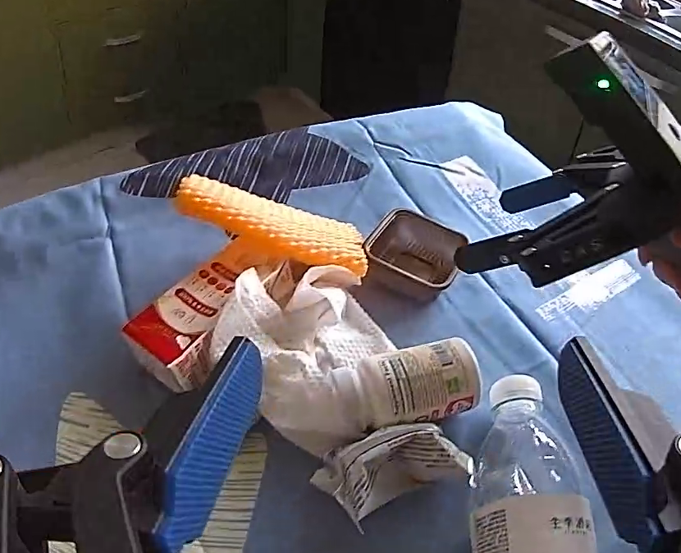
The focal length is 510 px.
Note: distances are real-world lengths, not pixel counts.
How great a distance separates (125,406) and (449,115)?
0.432 meters

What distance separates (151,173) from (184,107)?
5.051 feet

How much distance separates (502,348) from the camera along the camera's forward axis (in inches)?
13.61

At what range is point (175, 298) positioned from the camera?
322mm

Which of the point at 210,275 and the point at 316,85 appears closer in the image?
the point at 210,275

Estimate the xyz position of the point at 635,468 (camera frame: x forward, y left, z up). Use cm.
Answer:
(7.2, -4.9, -3.5)

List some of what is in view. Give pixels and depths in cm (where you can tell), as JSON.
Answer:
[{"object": "brown plastic tray", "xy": [413, 253], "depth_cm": 40.2}, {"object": "white pill bottle", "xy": [413, 376], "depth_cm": 27.8}, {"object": "red-and-white carton", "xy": [171, 326], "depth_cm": 30.5}, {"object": "torn wrapper", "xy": [389, 470], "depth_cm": 25.7}, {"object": "clear water bottle", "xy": [532, 527]}, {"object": "blue cloth", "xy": [3, 306], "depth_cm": 34.2}]

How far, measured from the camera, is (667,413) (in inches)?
11.90

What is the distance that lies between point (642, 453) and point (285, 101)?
2.045 meters

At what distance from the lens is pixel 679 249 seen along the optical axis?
0.238m

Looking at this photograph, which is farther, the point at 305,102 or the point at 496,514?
the point at 305,102

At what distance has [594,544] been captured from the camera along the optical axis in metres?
0.204

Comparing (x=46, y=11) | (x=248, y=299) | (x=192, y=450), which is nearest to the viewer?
(x=192, y=450)

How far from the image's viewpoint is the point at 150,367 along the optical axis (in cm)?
30.4

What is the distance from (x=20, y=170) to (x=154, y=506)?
1.934m

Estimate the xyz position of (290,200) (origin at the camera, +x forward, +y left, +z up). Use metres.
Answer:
(0.439, 0.044, 0.066)

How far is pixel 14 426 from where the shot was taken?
0.281m

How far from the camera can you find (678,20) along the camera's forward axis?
2.821 ft
